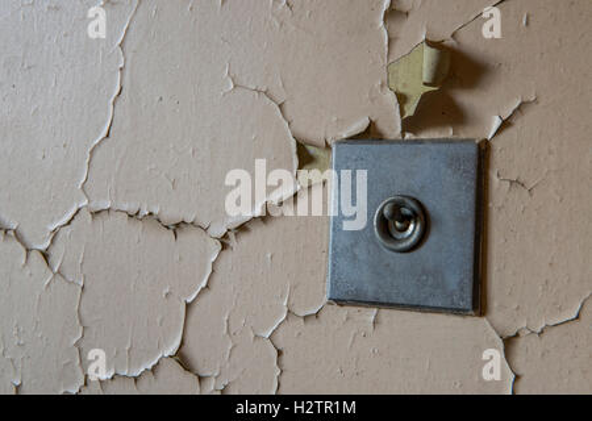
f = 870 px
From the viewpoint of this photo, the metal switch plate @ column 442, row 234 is 45.3 centimeters away.
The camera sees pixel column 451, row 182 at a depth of 45.2 centimeters.
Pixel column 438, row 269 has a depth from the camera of 45.3 centimeters.
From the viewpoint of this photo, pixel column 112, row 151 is 52.3 centimeters away.
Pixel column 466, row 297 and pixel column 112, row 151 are 22.7 centimeters apart.
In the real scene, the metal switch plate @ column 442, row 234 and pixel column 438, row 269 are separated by 1.8 centimeters, point to point.
